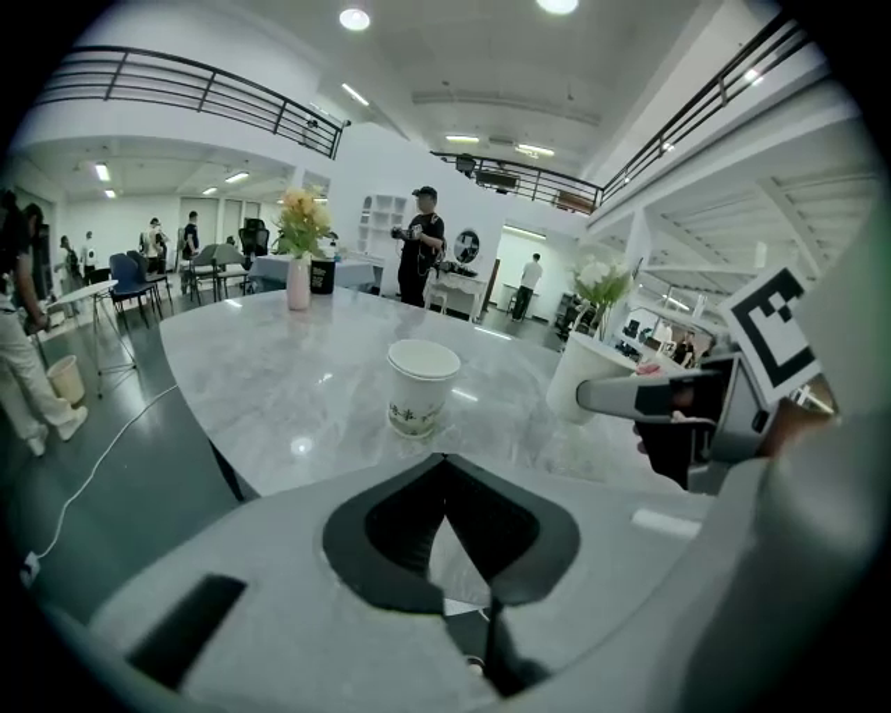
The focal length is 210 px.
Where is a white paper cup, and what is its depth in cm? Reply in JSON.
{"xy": [425, 368], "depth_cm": 17.6}
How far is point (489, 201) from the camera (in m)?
2.795
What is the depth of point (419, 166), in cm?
269.5
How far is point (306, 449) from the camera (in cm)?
16.1
